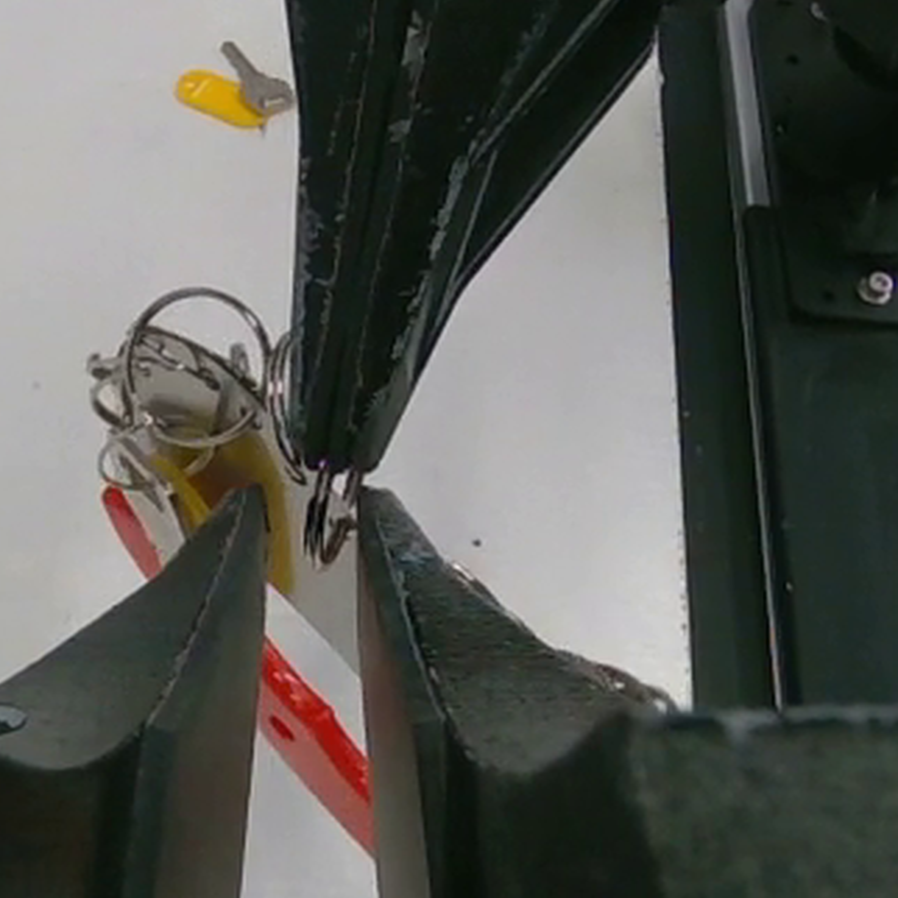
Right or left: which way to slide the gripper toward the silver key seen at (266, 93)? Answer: The answer is left.
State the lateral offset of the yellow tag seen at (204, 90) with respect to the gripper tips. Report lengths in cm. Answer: 5.3 centimeters left or so.
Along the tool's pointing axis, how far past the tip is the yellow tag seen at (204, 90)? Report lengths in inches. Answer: Approx. 14.2 inches.
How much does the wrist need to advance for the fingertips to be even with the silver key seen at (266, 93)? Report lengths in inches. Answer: Approx. 14.1 inches.
